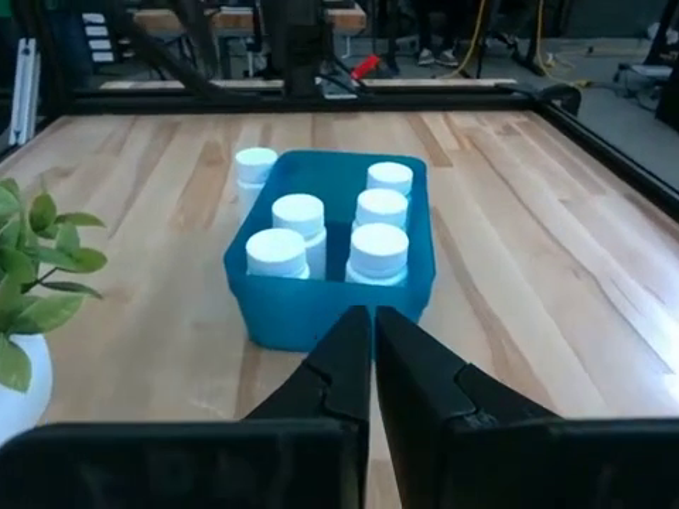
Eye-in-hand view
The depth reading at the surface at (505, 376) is 290 mm.
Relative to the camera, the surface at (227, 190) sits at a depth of 494 mm.
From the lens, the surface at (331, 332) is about 89 mm away.
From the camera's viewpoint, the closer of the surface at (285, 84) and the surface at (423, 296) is the surface at (423, 296).
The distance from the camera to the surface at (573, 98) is 715 mm.
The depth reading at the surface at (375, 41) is 3943 mm.
